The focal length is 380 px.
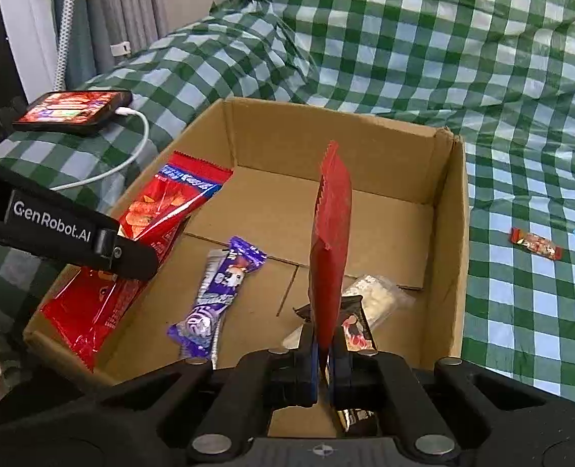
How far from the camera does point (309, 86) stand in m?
0.646

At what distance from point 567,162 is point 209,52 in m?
0.600

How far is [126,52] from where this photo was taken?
730mm

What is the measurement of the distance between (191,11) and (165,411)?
3.575 feet

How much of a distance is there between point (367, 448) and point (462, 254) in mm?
220

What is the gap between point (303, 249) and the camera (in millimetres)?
391

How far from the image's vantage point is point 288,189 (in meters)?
0.456

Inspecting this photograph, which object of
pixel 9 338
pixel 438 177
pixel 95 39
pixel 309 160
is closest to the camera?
pixel 9 338

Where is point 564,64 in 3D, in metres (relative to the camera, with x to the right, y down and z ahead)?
(0.443, -0.285, 0.449)

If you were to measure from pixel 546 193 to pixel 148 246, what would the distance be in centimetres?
53.6

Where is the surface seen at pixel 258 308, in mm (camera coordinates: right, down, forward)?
(-27, 69, 345)

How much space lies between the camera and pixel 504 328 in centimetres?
33.1

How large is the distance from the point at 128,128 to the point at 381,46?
0.447 m

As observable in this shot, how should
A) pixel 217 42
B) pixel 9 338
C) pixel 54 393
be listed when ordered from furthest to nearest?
1. pixel 217 42
2. pixel 54 393
3. pixel 9 338

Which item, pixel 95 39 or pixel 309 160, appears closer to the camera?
pixel 309 160

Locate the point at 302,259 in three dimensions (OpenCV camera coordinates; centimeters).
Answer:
(1.5, 2.6, 38.2)

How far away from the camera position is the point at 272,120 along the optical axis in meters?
0.426

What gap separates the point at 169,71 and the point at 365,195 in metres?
0.295

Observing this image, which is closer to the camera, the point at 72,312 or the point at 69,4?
the point at 72,312

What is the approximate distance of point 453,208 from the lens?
1.038 feet

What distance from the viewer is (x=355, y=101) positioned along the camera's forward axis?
2.087ft

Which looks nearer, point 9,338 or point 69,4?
point 9,338

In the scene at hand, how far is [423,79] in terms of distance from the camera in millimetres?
578
